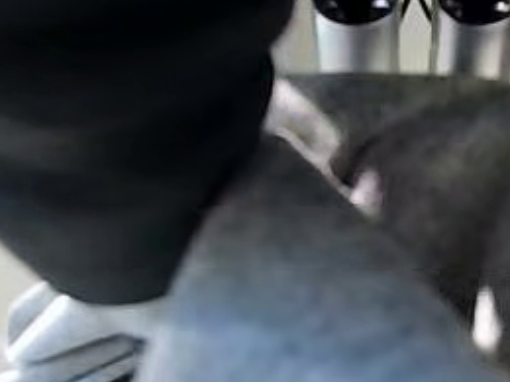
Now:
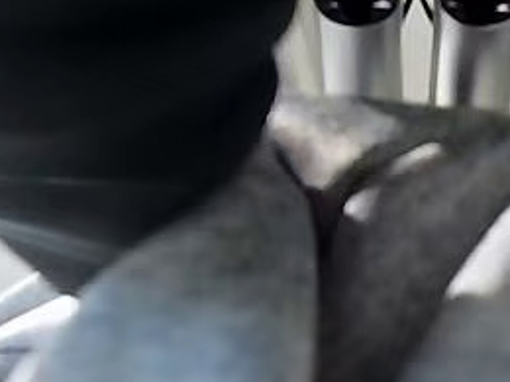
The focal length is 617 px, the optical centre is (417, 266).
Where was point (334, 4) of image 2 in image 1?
on the gripper
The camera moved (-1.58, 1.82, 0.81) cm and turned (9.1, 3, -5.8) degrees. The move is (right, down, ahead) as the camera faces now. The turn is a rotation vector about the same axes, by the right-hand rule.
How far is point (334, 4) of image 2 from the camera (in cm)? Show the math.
Match in image 1: it moves with the camera, so can't triangulate
Estimated depth ≈ 12.0 cm
